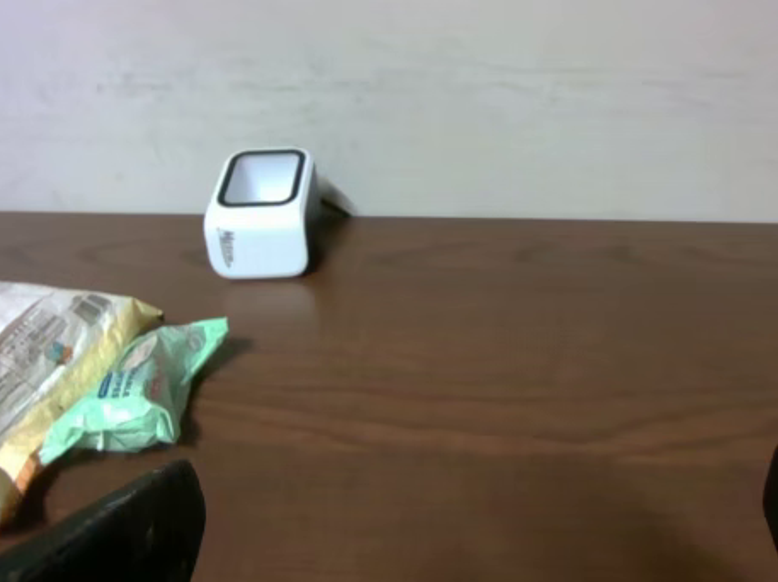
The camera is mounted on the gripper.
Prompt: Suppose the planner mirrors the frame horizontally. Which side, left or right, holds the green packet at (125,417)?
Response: right

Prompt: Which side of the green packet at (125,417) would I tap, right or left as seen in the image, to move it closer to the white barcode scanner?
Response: left

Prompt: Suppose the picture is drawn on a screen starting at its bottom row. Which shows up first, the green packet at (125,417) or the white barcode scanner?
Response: the green packet

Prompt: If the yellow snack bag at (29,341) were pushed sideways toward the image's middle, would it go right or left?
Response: right

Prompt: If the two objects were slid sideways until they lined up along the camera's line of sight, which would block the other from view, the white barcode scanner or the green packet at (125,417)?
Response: the green packet

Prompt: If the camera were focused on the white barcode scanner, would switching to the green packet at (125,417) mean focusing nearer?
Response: yes

